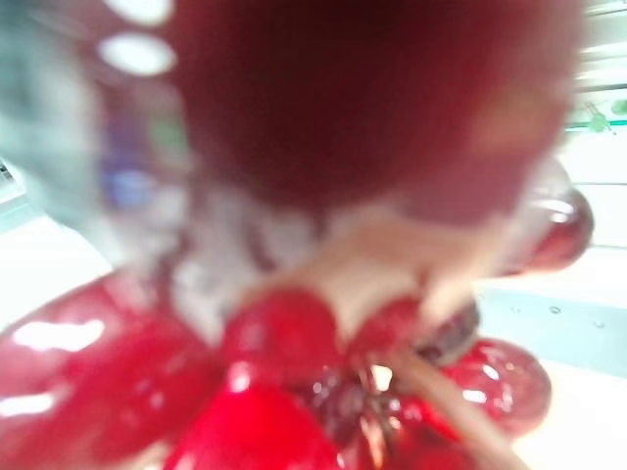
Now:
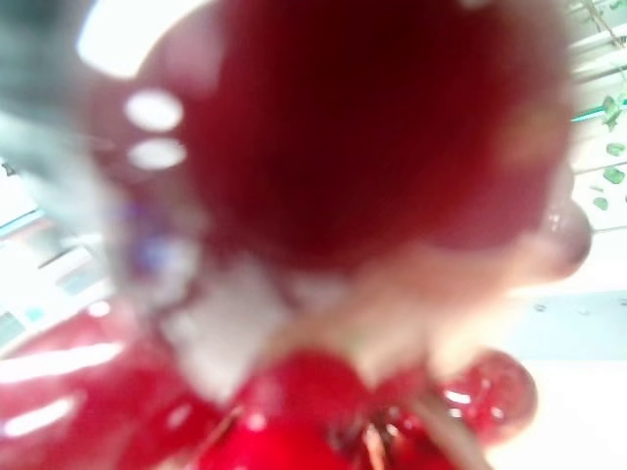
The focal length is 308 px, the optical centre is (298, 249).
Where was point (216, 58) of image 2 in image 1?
out of view
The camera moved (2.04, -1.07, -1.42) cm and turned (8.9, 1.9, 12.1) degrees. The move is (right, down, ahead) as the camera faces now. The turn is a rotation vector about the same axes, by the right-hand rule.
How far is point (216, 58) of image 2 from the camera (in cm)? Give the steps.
Match in image 1: out of view, so can't triangulate
Estimated depth ~ 7.2 cm
